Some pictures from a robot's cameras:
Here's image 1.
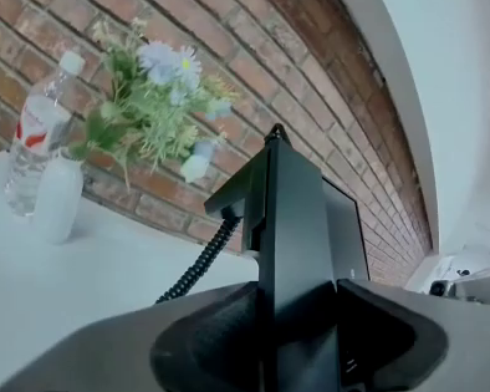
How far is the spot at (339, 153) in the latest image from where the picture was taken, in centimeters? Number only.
51.9
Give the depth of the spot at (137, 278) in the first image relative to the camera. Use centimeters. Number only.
29.6
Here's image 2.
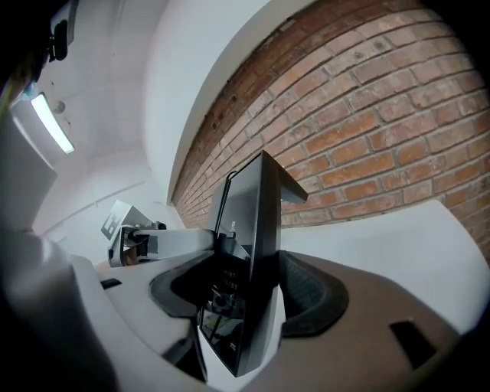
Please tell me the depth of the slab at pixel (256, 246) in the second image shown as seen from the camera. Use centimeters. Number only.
8.3
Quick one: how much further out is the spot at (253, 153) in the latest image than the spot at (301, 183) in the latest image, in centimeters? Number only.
9.2
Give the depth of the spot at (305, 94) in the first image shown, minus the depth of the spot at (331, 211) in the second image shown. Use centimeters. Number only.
5.7
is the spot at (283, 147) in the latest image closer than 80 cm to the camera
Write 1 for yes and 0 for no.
1
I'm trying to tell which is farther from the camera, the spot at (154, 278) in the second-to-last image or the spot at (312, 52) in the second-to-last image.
spot at (312, 52) in the second-to-last image
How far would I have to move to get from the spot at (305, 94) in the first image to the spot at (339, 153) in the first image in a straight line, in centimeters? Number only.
21.9
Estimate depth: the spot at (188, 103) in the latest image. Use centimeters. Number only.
43.1
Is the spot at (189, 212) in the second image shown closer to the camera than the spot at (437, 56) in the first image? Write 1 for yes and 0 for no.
0
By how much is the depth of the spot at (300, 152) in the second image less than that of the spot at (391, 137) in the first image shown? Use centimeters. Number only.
20.6
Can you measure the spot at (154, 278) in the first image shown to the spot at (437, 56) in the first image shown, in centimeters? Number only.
92.6
